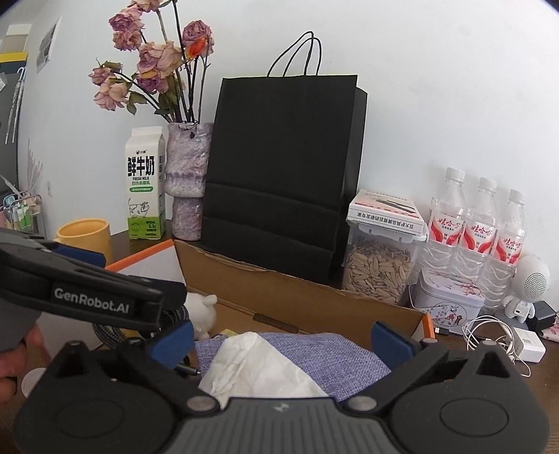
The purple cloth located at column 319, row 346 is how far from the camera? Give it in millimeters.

204 mm

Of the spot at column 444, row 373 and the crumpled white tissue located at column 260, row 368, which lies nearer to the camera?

the spot at column 444, row 373

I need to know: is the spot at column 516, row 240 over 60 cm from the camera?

no

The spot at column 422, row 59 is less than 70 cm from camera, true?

yes

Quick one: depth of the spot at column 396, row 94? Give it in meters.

0.409 m

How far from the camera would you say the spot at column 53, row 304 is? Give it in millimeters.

79 mm

